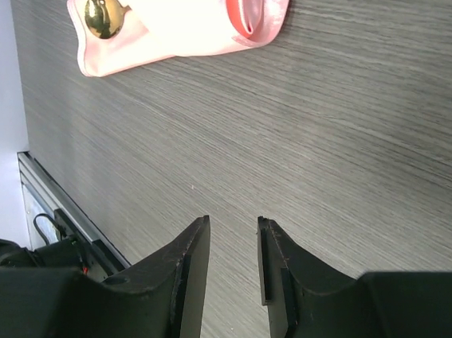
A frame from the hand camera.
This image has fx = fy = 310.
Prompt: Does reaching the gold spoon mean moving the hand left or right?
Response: left

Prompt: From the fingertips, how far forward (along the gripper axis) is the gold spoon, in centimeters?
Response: 22.2

